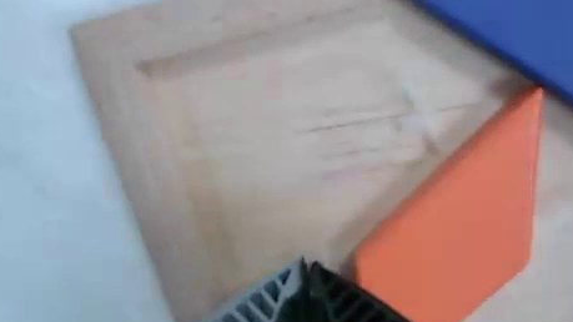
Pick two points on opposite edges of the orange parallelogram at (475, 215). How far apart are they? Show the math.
True span ≈ 2.9 cm
Opposite edges: (435, 171), (524, 267)
Span in the image = √((524 − 435)² + (267 − 171)²) = 131 px
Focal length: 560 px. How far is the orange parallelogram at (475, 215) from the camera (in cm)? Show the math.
Distance = focal length × true span / span in the image = 560 × 2.9 / 131 = 12.4 cm
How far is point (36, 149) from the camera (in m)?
0.117
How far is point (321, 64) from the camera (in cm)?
10.8
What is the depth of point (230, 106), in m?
0.112
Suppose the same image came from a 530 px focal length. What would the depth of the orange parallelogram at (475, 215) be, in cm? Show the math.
Distance = focal length × true span / span in the image = 530 × 2.9 / 131 = 11.7 cm
